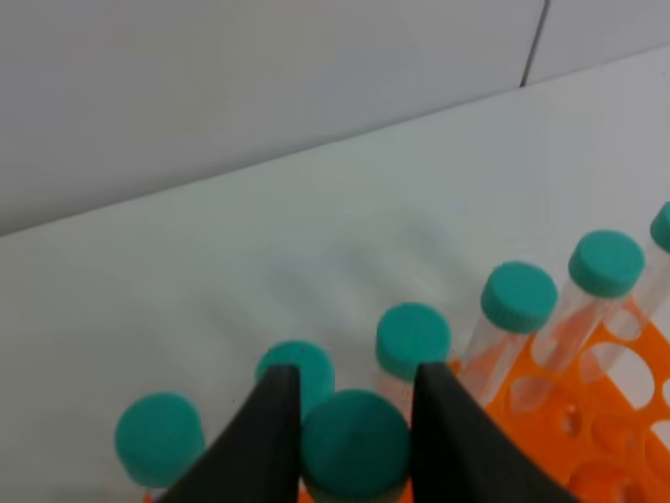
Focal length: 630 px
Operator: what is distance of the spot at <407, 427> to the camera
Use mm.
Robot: The depth is 113 millimeters.
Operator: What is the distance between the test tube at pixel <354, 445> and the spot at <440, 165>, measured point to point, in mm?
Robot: Straight line: 322 millimeters.
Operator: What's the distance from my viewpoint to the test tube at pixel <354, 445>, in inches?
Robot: The camera is 4.3 inches from the test tube at pixel <354, 445>.
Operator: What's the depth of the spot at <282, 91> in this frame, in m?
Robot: I'd say 0.385 meters.
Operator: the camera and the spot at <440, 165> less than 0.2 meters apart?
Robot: no
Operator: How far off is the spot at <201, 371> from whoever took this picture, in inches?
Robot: Roughly 11.9 inches.
